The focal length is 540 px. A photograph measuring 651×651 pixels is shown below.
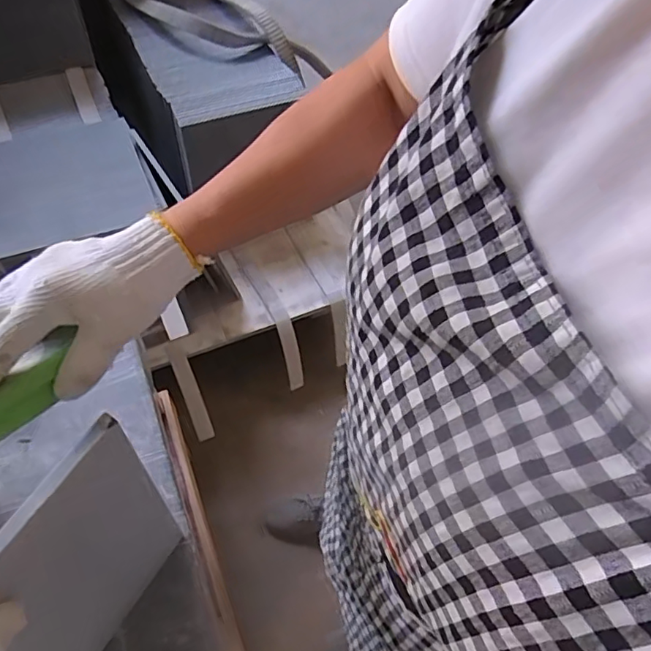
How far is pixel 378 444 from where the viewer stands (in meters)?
0.230

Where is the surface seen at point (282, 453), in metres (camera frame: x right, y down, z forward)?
(-0.103, 0.313, 1.271)

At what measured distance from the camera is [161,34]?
1.336 metres

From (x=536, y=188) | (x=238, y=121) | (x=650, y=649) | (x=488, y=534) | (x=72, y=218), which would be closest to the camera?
(x=650, y=649)

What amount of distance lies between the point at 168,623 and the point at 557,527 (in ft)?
1.684

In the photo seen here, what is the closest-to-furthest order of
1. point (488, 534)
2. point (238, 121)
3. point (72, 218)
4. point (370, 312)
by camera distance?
point (488, 534) < point (370, 312) < point (72, 218) < point (238, 121)

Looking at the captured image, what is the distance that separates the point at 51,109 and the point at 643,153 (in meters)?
1.336

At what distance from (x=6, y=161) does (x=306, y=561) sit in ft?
3.341

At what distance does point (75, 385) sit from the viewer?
338mm

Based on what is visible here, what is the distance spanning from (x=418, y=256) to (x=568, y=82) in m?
0.069

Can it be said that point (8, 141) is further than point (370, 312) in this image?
Yes

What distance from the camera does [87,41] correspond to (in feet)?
4.723

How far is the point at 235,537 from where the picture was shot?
3.772 ft

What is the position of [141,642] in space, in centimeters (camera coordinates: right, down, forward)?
(-18.8, 32.7, 51.4)

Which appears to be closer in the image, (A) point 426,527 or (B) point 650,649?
(B) point 650,649

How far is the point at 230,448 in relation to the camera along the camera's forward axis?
47.91 inches

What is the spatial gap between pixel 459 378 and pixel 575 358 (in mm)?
44

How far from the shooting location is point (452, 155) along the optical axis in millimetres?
205

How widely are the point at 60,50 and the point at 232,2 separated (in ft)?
1.497

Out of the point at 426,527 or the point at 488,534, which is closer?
the point at 488,534

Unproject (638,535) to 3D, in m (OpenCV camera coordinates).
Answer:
(0.077, 0.053, 0.137)

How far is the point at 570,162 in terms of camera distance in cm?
18.1

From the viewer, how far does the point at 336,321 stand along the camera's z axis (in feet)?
4.566
